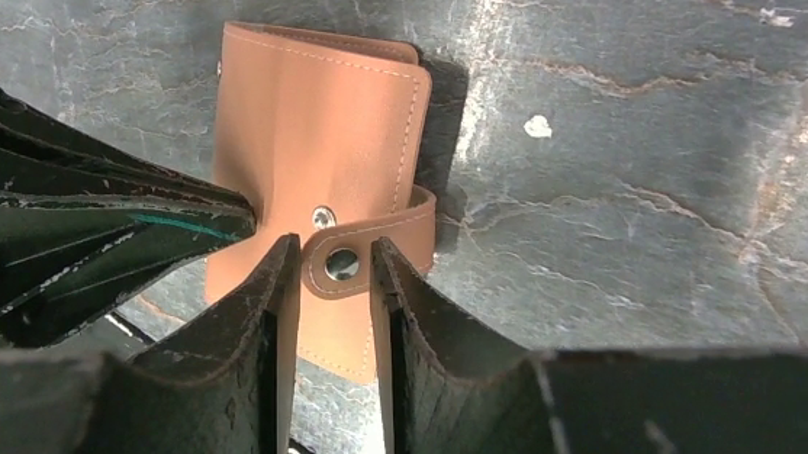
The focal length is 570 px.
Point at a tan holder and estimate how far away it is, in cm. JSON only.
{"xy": [319, 118], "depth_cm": 17.1}
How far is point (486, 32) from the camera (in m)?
0.156
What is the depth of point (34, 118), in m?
0.155
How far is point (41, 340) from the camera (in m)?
0.170
